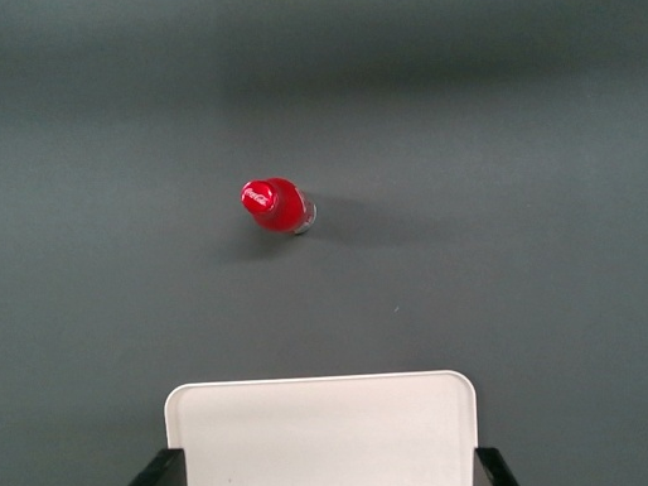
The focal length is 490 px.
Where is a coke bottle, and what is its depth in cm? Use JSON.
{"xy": [277, 208], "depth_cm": 41.8}
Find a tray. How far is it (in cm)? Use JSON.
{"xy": [323, 472], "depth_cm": 59.1}
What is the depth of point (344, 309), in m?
0.580
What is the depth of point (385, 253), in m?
0.573
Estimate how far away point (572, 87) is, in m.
0.554
